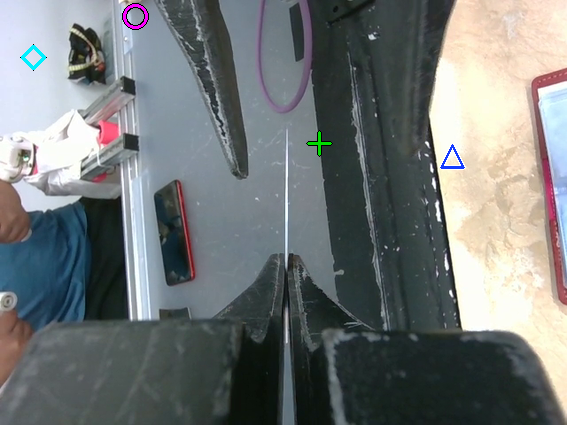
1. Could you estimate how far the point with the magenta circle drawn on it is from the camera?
Its depth is about 25.1 in.
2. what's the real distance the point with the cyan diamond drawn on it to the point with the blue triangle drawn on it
Estimated: 99.6 in.
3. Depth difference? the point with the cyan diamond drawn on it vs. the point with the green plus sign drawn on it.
About 64.5 in.
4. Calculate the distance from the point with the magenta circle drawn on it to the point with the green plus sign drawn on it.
~20.2 in
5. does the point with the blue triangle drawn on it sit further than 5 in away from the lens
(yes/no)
Yes
